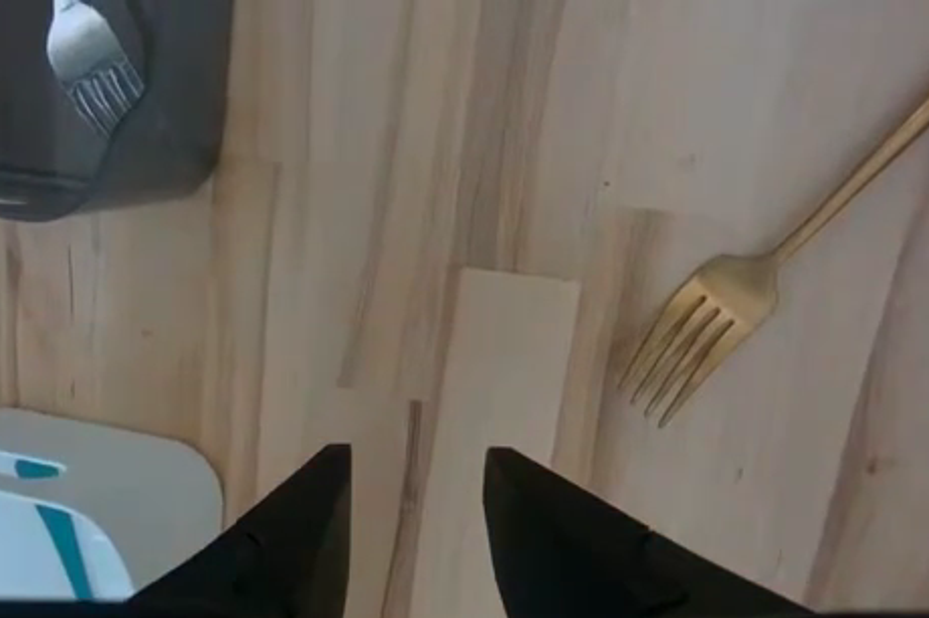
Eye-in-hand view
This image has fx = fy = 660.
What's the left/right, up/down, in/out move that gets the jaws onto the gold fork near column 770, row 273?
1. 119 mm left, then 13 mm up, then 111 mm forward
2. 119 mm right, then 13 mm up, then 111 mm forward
2.
